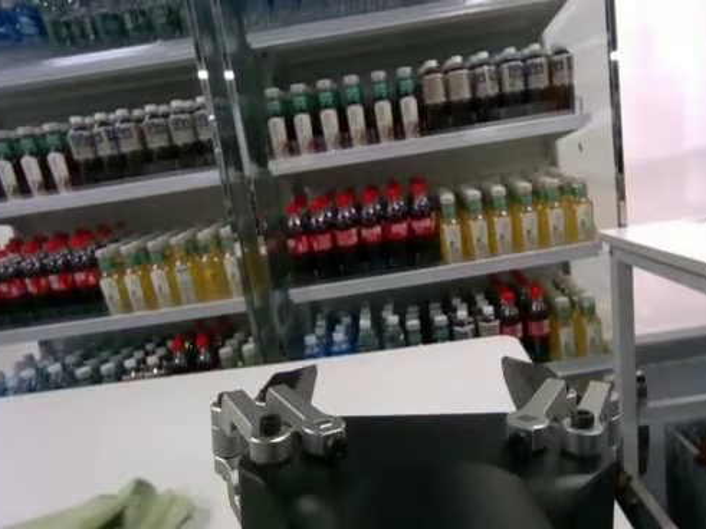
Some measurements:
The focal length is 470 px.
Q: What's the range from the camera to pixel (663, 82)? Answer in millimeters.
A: 1700 mm, roughly.
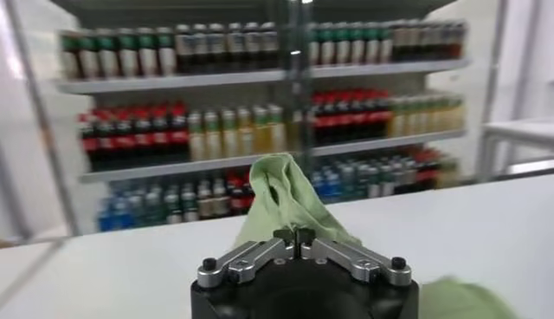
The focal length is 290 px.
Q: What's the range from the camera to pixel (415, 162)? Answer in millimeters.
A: 1535 mm, roughly.
